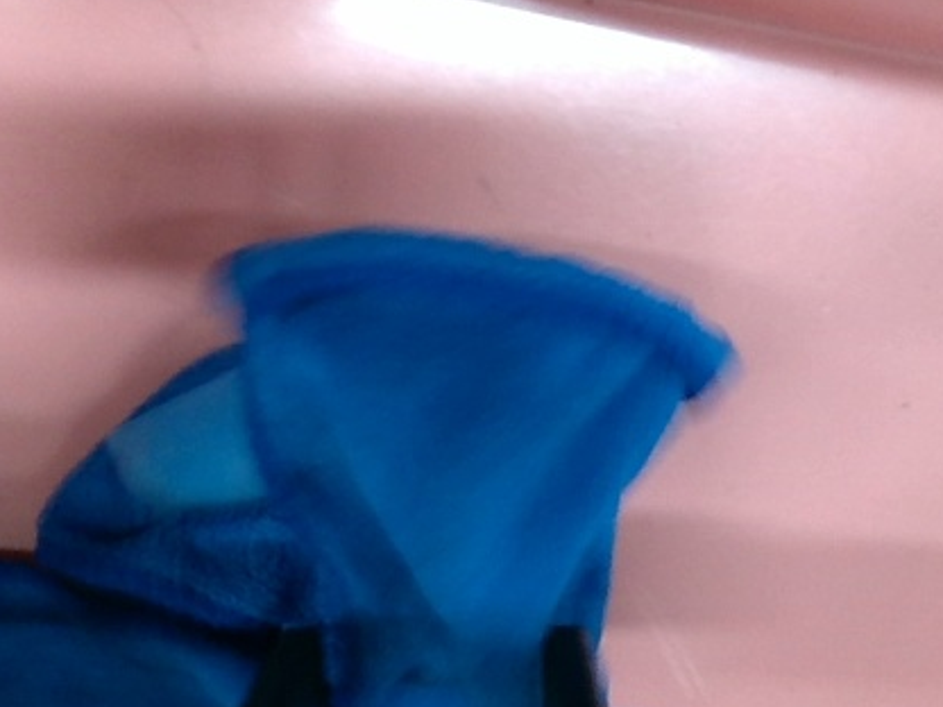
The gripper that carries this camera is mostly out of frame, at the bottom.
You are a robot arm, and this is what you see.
Distance from the end of the fingers to the blue rag, please.
Something like 4 centimetres.
